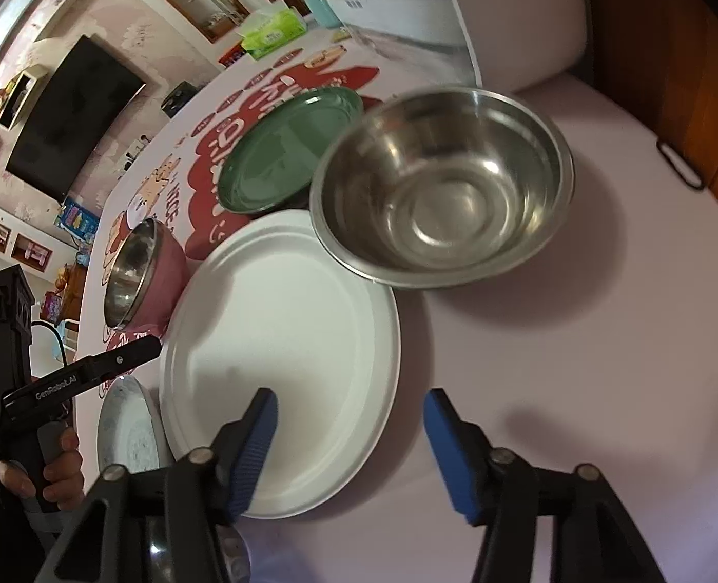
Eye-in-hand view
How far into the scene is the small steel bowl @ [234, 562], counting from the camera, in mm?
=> It's 138mm away.
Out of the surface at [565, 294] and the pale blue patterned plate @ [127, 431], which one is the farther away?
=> The pale blue patterned plate @ [127, 431] is further away.
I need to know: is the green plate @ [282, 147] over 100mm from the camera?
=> yes
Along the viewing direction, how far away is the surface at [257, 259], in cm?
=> Approximately 25.9cm.
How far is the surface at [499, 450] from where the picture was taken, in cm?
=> About 7.5cm from the camera.
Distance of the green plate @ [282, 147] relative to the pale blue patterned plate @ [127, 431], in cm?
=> My estimate is 36.4cm.
